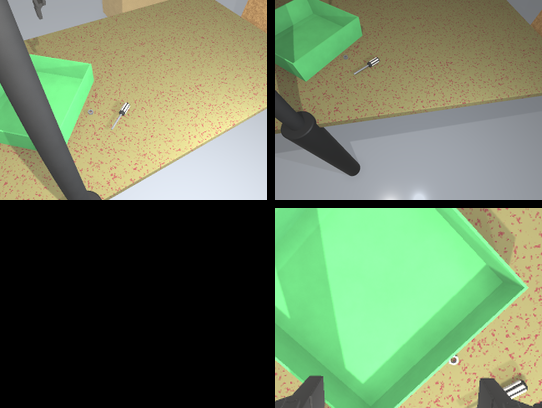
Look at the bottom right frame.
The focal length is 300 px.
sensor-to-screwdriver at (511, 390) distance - 0.504 m
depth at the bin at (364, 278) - 0.479 m
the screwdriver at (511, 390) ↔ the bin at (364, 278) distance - 0.310 m
